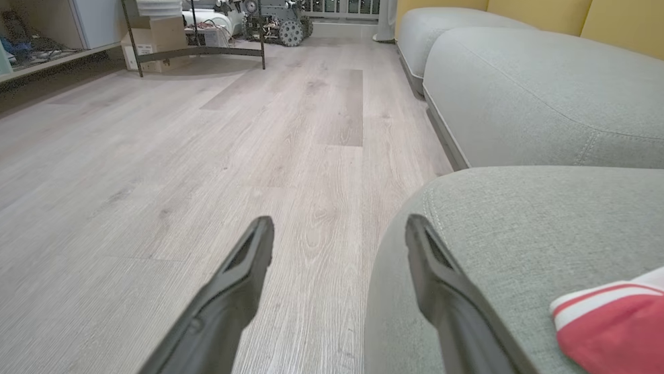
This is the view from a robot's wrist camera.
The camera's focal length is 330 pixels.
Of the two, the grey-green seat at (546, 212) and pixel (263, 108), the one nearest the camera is the grey-green seat at (546, 212).
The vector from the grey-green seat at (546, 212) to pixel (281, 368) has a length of 17.3 inches.
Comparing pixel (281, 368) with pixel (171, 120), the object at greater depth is pixel (171, 120).
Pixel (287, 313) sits 23.8 inches from the camera.
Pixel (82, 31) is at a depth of 65.2 inches.
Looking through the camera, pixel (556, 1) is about 56.8 inches away.
